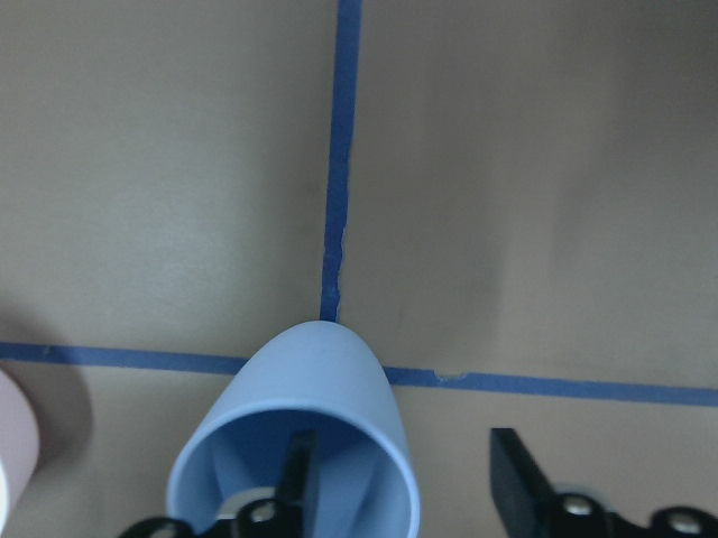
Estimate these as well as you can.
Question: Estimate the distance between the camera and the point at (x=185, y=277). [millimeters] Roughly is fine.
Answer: 243

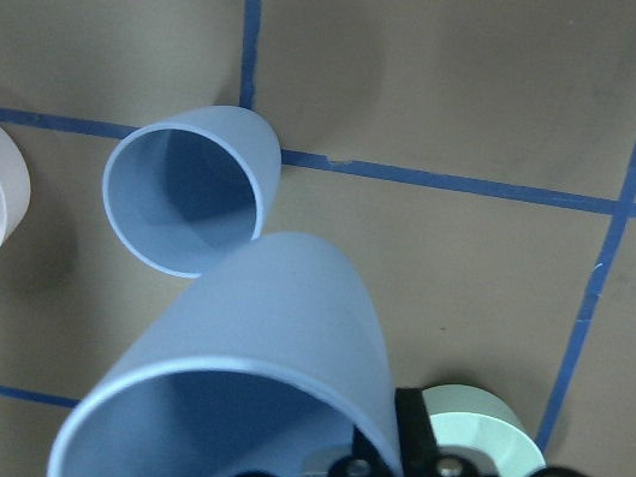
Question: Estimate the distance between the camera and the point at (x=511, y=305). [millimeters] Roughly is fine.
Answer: 375

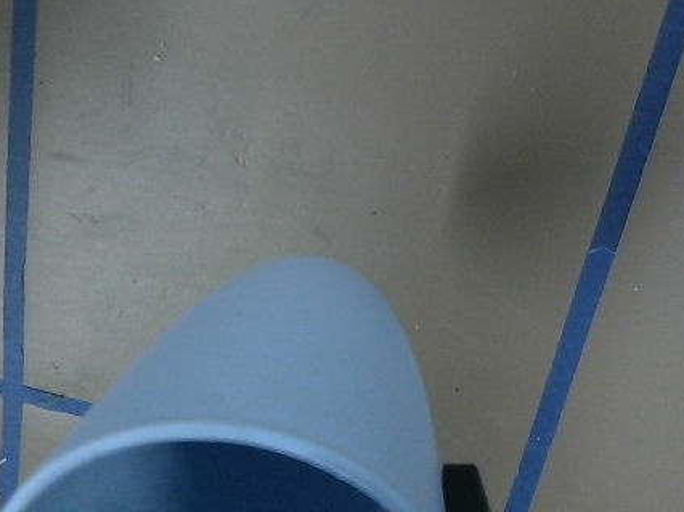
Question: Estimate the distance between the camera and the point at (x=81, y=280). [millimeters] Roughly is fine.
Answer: 325

